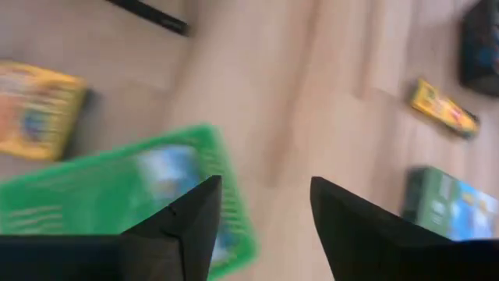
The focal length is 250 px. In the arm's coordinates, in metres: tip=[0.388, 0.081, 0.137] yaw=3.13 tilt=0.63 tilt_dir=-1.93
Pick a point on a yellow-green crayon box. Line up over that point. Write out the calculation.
Yellow-green crayon box: pixel (42, 93)
Where the gripper would land: (222, 193)
Error right in the image ≈ -0.154 m
Error up in the image ≈ 0.079 m
Image right, in the arm's axes = (cos(yaw), sin(yaw)) = (cos(3.13), sin(3.13)) = (-1.000, 0.012)
Image up, in the arm's axes = (-sin(yaw), cos(yaw)) = (-0.012, -1.000)
Move = error right × image right + error up × image up = -0.154 × (-1.000, 0.012) + 0.079 × (-0.012, -1.000) = (0.153, -0.081) m
Goal = tip + move = (0.388, 0.081) + (0.153, -0.081) = (0.541, 0.000) m
Distance to move = √(0.153² + (-0.081)²) = 0.173 m
Lined up before moving (within 0.02 m)? 0.173 ≥ 0.02, so no
